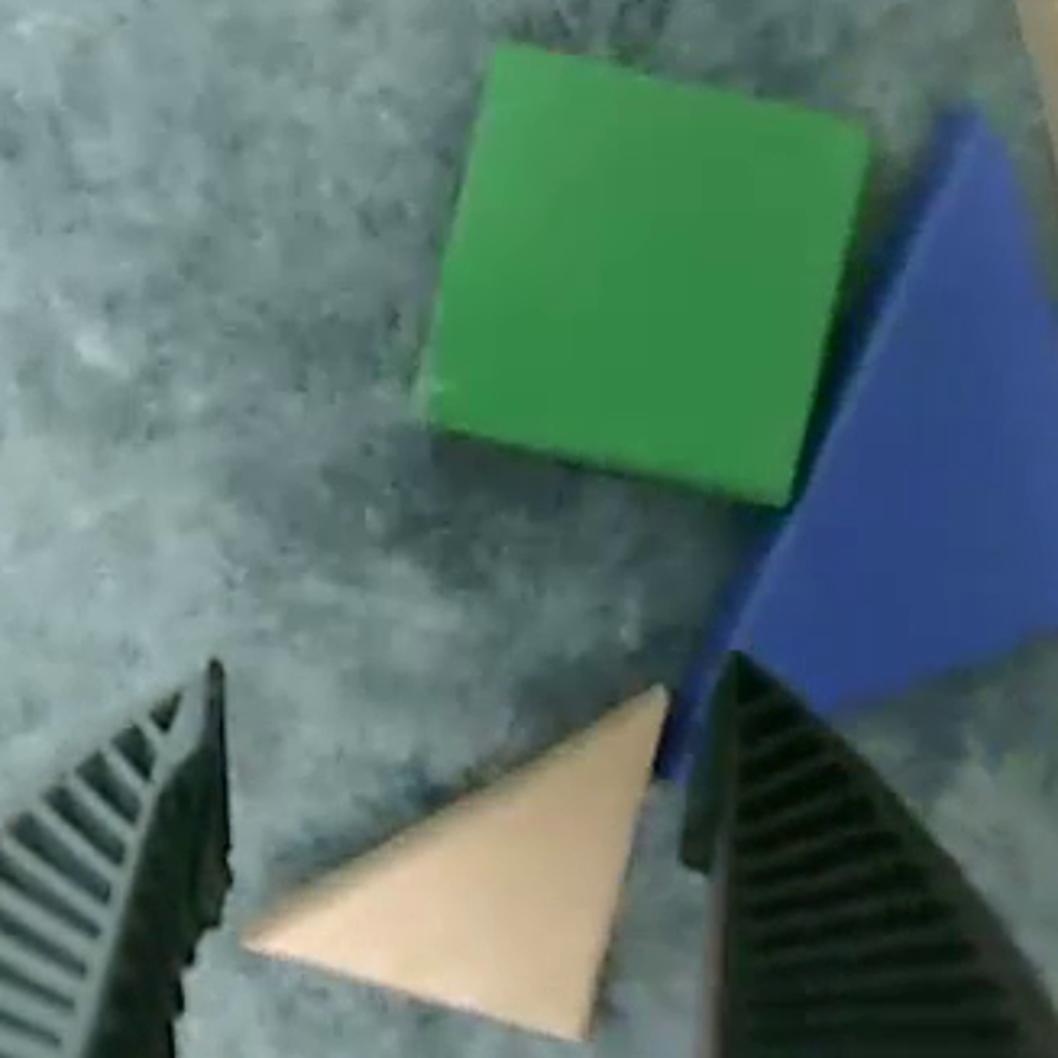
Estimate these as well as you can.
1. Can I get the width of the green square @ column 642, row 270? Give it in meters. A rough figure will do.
0.04 m.
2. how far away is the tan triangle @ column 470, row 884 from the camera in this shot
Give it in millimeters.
139 mm.
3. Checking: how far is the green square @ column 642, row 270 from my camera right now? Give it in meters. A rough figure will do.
0.13 m.
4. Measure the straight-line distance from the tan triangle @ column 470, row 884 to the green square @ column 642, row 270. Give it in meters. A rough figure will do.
0.06 m.
